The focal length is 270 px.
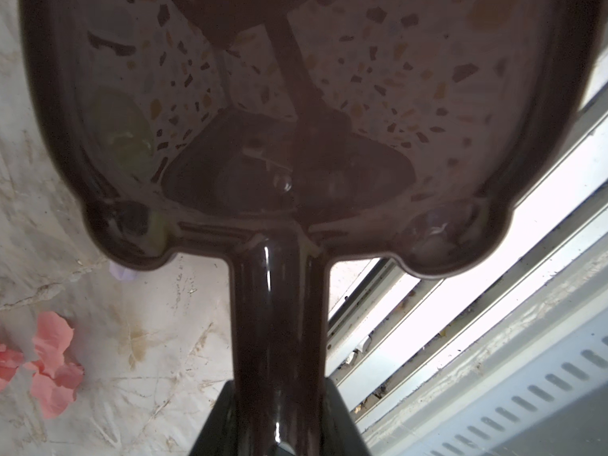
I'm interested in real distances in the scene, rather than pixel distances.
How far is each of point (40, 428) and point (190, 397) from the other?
7.84 inches

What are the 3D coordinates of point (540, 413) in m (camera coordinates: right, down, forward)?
(0.142, 0.106, 0.174)

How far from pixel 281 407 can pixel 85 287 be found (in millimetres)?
179

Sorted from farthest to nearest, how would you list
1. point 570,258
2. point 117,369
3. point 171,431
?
1. point 171,431
2. point 117,369
3. point 570,258

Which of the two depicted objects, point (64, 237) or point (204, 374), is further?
point (204, 374)

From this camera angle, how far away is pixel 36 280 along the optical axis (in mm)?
174

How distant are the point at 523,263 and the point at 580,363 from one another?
6.7 cm

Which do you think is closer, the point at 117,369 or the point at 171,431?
the point at 117,369

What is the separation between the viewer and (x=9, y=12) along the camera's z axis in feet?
0.397

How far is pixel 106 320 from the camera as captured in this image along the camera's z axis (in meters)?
0.181

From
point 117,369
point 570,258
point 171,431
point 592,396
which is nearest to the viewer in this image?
point 570,258

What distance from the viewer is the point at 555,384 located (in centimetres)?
16.6

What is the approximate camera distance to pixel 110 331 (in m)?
0.184

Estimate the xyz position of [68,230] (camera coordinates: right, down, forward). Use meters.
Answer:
(-0.152, 0.001, 0.158)

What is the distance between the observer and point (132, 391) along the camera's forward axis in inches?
8.11

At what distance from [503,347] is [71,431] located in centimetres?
37.6

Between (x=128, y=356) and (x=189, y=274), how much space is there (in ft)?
0.319

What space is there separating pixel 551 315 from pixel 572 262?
0.028 meters

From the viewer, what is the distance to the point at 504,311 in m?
0.156

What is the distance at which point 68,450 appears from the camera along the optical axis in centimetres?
24.9

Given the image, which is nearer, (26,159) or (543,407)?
(26,159)

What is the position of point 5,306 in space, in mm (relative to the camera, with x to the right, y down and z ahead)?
(-238, 58, 186)

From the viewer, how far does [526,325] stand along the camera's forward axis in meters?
0.156
